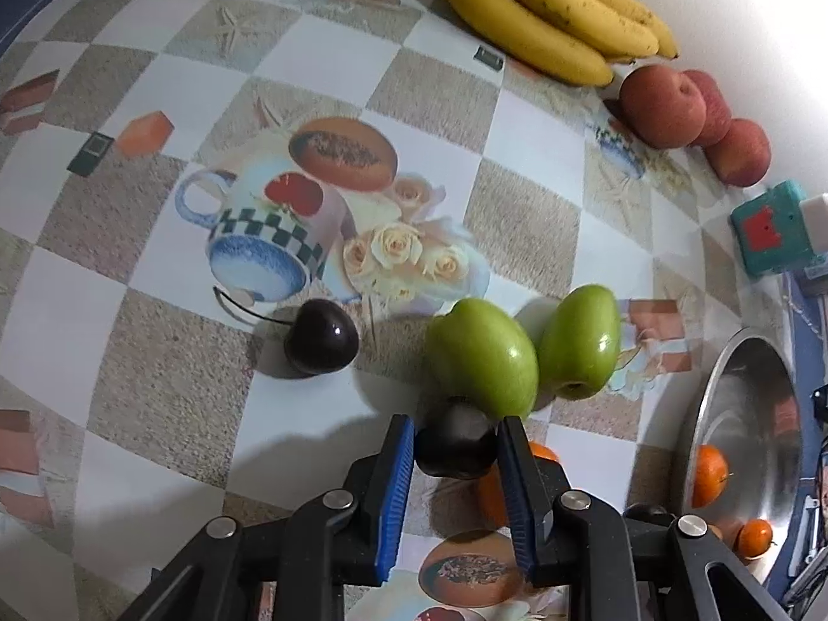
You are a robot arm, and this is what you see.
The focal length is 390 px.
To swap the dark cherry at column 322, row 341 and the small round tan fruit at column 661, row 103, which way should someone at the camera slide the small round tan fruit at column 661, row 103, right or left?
left
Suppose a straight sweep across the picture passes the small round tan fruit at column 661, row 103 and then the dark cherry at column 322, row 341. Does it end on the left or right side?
left
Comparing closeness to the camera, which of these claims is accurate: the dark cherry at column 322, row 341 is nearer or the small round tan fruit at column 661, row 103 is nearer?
the dark cherry is nearer
